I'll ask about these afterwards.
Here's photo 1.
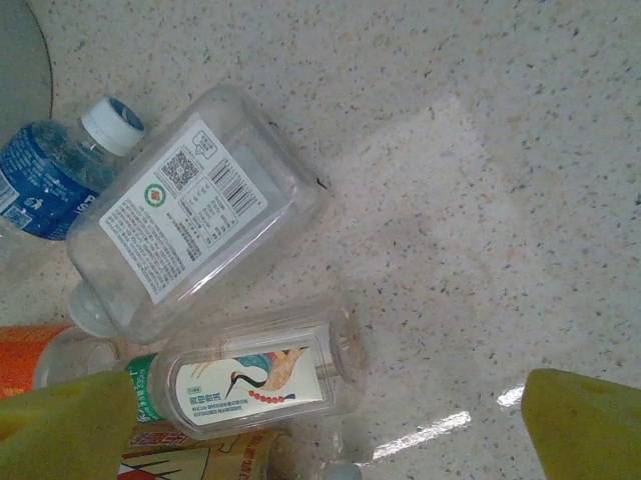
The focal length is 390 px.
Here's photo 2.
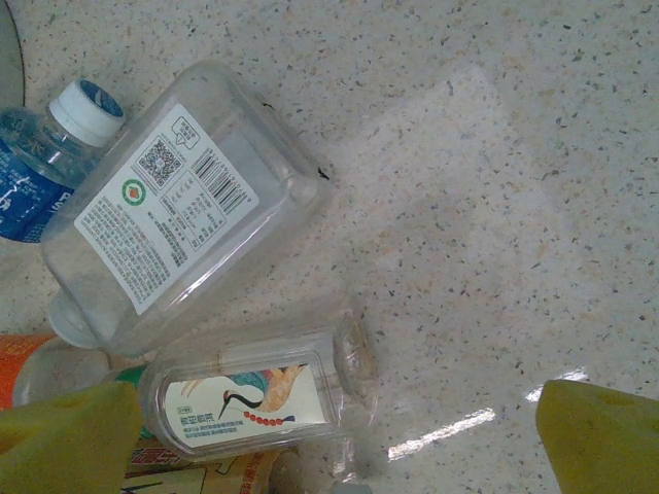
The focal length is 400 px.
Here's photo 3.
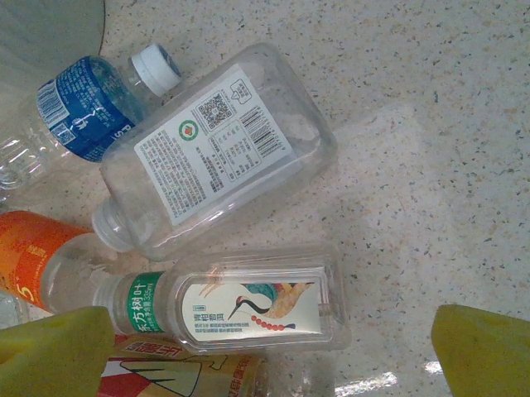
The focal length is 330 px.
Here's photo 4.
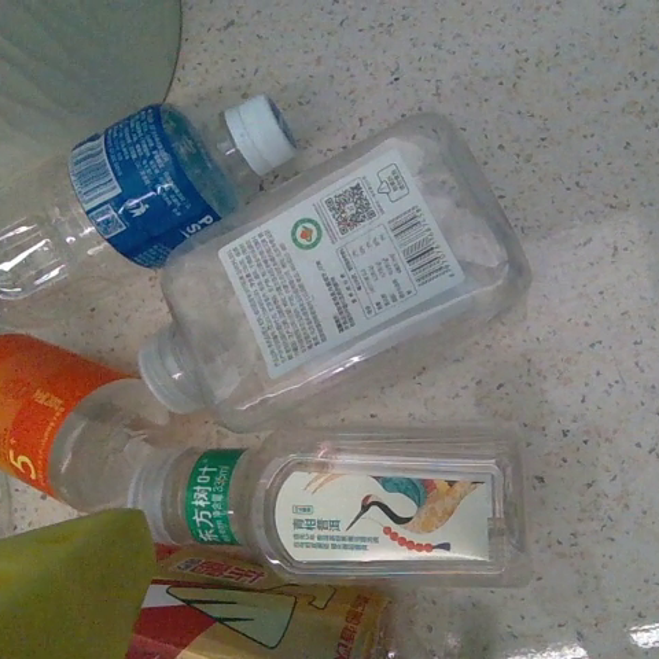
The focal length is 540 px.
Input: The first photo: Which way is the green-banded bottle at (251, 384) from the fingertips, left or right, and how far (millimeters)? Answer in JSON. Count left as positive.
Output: {"left_mm": 36}
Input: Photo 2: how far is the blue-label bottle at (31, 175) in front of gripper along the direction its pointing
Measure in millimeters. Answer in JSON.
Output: {"answer_mm": 127}
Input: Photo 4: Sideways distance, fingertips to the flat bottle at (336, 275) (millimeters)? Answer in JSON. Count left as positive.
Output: {"left_mm": 29}
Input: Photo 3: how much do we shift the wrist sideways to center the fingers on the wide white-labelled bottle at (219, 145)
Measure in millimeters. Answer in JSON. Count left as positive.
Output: {"left_mm": 29}
